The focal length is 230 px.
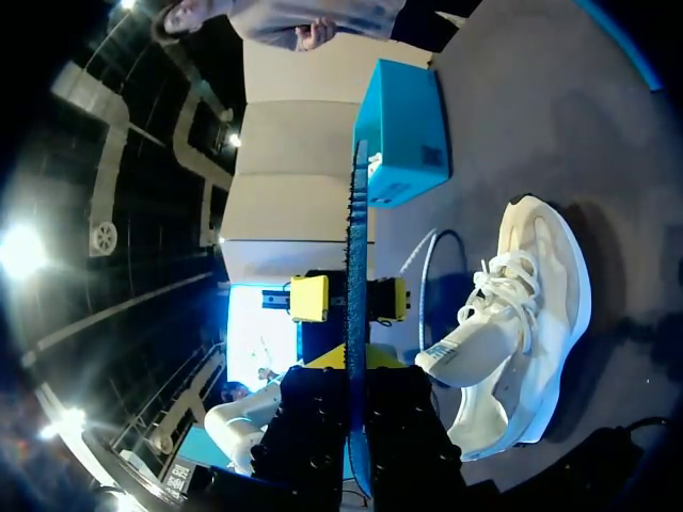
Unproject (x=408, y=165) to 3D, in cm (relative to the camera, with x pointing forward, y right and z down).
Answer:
(37.1, 9.3, -17.4)

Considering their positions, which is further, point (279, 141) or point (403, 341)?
point (279, 141)

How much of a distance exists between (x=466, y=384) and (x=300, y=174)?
6.946ft

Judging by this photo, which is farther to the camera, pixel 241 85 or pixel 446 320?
pixel 241 85

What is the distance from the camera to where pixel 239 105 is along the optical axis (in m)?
4.112

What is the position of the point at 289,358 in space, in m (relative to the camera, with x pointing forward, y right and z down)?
(1.758, -0.577, 0.835)

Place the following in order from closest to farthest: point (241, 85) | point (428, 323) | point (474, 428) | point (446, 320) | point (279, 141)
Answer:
point (474, 428) < point (446, 320) < point (428, 323) < point (279, 141) < point (241, 85)

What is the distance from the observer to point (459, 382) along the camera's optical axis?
122mm

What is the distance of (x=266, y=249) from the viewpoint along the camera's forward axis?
1.813m

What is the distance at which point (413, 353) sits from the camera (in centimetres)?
54.9

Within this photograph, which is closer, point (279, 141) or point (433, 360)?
point (433, 360)

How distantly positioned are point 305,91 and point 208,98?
12.988ft

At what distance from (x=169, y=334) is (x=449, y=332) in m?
5.150

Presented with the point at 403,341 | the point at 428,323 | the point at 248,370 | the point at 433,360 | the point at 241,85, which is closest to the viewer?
the point at 433,360

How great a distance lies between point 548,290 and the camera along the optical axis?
141 mm

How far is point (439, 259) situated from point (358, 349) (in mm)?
403

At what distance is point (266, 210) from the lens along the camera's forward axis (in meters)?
1.810

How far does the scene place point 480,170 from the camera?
0.297 metres

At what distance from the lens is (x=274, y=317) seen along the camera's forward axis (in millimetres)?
1834

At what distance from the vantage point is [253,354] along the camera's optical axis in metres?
1.696

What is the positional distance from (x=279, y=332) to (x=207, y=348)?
441.2 cm

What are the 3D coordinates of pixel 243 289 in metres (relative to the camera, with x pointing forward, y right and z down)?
(1.836, -1.015, 0.244)

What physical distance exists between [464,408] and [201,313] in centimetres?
583.6
